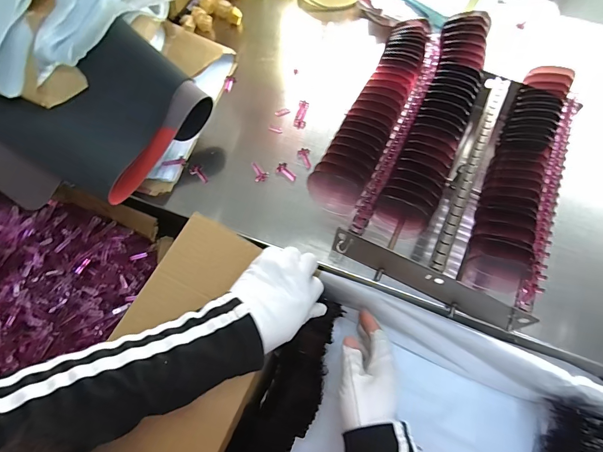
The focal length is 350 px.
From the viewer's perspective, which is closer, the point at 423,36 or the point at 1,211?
the point at 423,36

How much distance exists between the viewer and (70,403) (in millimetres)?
239

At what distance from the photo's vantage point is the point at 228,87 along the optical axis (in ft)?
1.723

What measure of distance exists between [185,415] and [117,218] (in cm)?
26.2

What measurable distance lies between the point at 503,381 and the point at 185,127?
0.483 m

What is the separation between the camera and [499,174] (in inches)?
14.56

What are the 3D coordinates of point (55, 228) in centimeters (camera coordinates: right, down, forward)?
(-34.4, 0.4, 48.3)

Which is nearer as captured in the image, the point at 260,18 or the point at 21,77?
the point at 21,77

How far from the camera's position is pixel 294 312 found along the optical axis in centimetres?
34.2

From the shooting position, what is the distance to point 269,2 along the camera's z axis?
65.0 cm

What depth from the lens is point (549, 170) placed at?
368mm

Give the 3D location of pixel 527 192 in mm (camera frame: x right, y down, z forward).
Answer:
(215, -32, 330)

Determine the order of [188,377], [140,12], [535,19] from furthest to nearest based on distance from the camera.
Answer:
[535,19]
[140,12]
[188,377]

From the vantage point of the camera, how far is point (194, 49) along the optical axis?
519mm

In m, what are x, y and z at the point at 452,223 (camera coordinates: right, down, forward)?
(0.160, -0.003, 0.367)

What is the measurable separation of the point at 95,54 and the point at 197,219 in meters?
0.233

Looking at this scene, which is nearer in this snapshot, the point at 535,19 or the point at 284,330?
the point at 284,330

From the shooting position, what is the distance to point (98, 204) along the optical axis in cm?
45.6

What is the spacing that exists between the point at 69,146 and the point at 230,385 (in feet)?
1.148

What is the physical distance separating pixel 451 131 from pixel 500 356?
254 millimetres

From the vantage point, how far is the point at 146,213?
439 mm

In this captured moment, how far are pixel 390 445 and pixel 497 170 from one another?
298 millimetres

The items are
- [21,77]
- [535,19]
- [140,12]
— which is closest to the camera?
[21,77]
